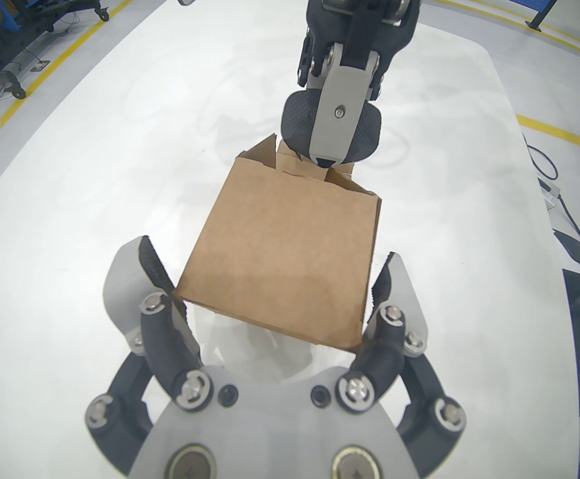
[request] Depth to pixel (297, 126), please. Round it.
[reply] ~12 cm.
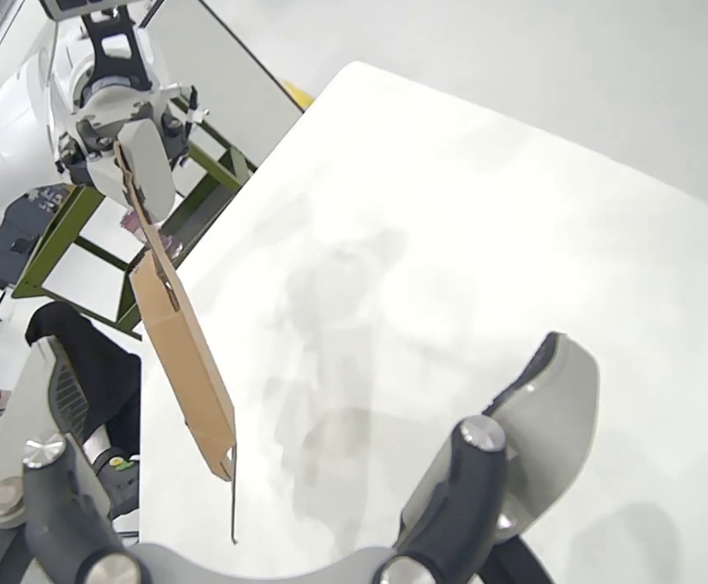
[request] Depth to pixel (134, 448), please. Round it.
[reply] ~67 cm.
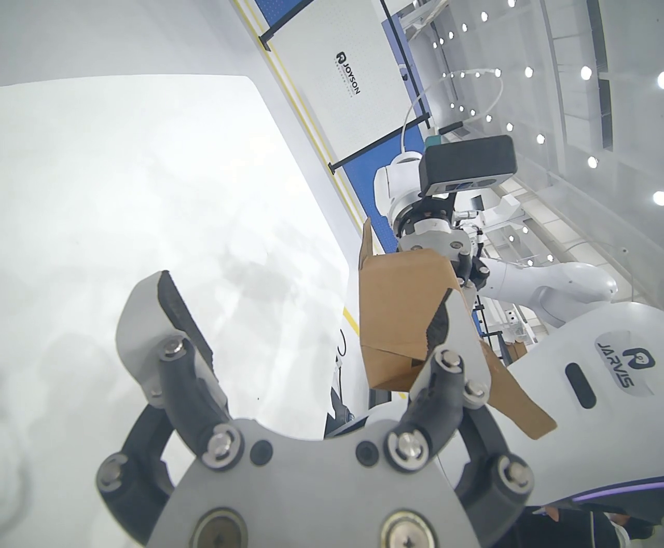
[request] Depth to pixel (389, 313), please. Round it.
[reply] ~19 cm.
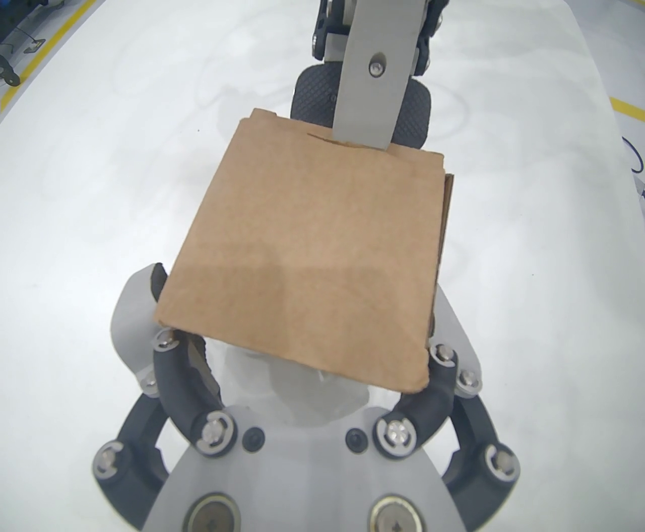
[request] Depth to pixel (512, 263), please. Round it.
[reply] ~16 cm.
